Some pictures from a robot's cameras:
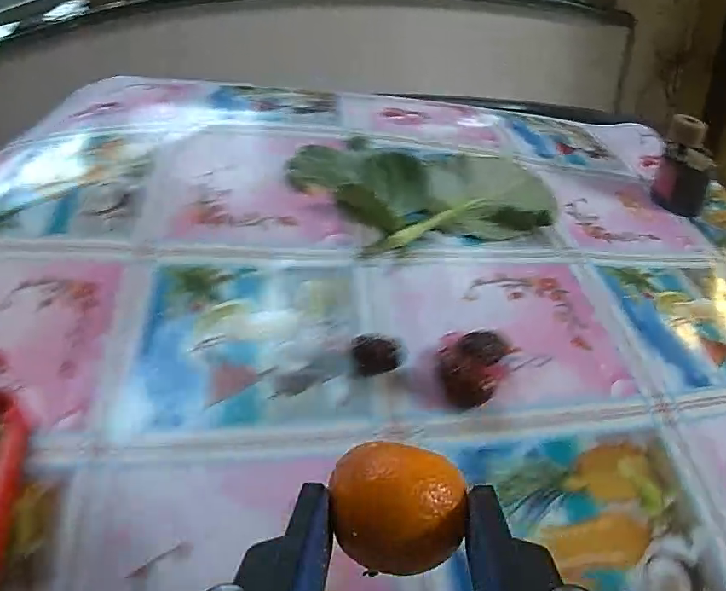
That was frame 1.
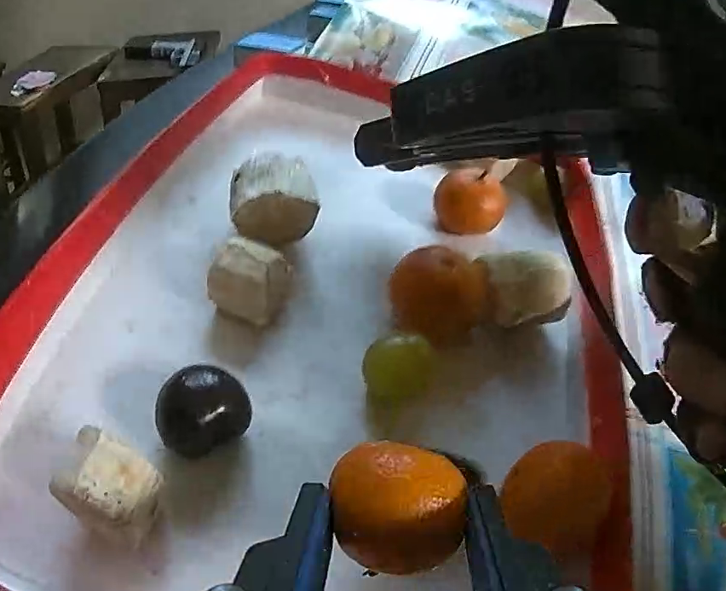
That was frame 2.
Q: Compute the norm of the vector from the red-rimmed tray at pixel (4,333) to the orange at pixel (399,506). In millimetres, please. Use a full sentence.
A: Going straight from the red-rimmed tray at pixel (4,333) to the orange at pixel (399,506) covers 136 mm.
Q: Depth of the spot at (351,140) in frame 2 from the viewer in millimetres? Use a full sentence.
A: The camera sees the spot at (351,140) in frame 2 at a depth of 290 mm.
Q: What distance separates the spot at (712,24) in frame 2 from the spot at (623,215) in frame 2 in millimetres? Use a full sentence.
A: Measured in 3D, the distance from the spot at (712,24) in frame 2 to the spot at (623,215) in frame 2 is 244 mm.
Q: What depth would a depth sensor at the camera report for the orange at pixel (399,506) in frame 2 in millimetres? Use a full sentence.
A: The photo places the orange at pixel (399,506) in frame 2 at a depth of 106 mm.
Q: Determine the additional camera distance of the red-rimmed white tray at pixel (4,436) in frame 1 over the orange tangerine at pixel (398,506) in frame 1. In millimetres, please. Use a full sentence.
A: With the orange tangerine at pixel (398,506) in frame 1 set to zero depth, the red-rimmed white tray at pixel (4,436) in frame 1 sits at 87 mm.
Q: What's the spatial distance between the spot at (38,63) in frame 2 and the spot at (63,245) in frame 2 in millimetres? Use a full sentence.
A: The straight-line distance between the spot at (38,63) in frame 2 and the spot at (63,245) in frame 2 is 1289 mm.
